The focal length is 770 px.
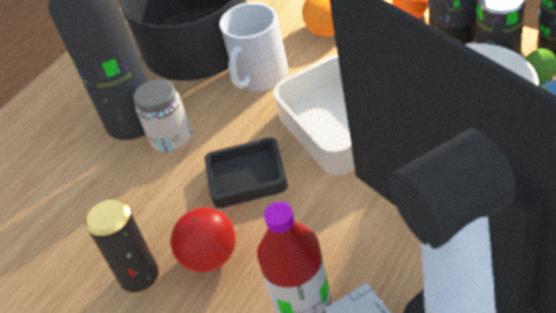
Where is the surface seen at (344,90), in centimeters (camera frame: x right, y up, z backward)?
(7.6, 7.5, -87.9)

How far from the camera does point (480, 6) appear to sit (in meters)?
1.148

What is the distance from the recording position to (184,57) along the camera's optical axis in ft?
4.149

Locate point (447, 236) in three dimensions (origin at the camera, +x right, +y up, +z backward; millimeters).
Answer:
(101, -48, -455)

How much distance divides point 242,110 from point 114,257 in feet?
1.158

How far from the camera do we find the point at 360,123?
2.932ft

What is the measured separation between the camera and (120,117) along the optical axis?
1196mm

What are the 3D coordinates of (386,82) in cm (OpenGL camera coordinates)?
(11.2, 7.7, -79.2)

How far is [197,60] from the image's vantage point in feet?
4.169

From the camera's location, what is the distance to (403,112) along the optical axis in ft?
2.627

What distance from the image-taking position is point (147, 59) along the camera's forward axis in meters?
1.310

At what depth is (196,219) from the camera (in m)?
1.001

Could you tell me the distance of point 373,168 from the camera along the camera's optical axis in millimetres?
937
